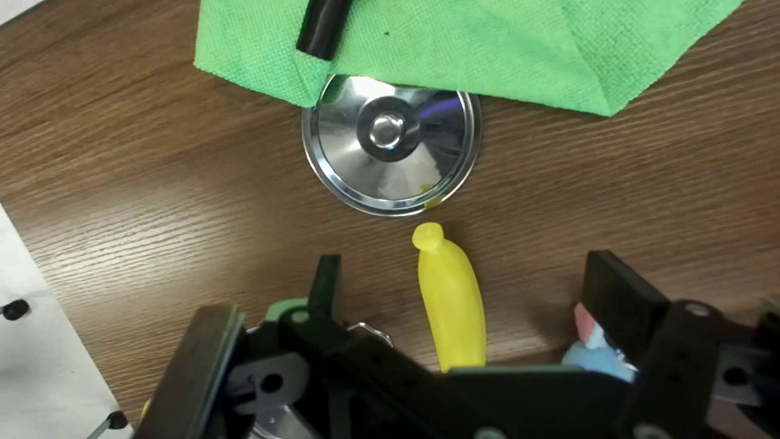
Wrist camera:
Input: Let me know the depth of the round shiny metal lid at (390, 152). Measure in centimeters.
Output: about 24.3cm
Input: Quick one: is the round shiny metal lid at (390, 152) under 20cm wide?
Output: yes
